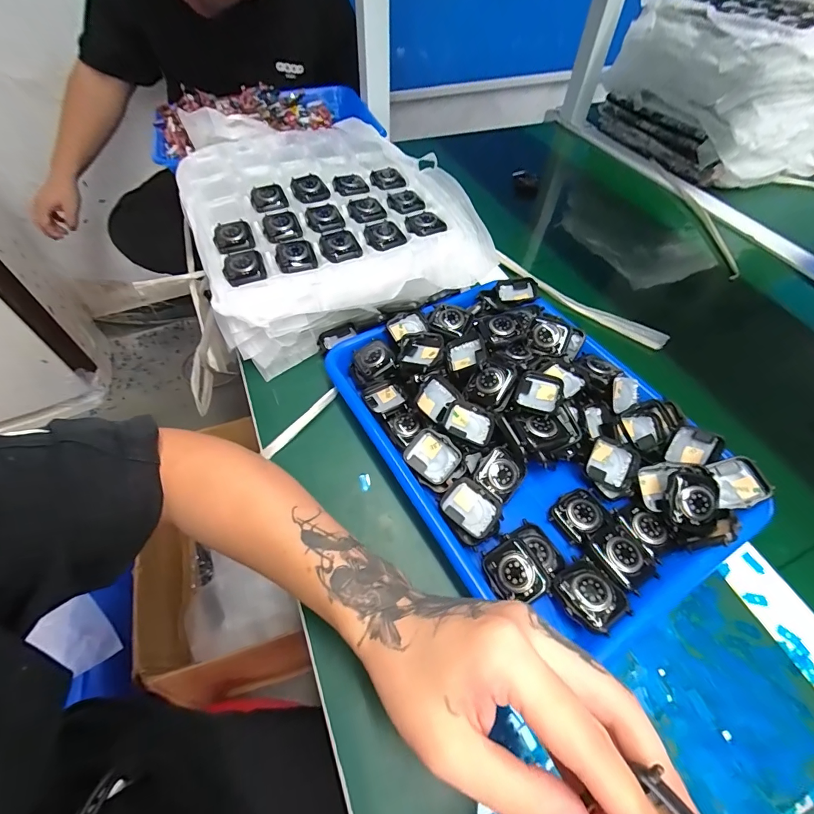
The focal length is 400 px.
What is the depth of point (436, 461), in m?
0.33
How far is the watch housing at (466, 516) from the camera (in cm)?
31.2
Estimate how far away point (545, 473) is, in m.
0.33
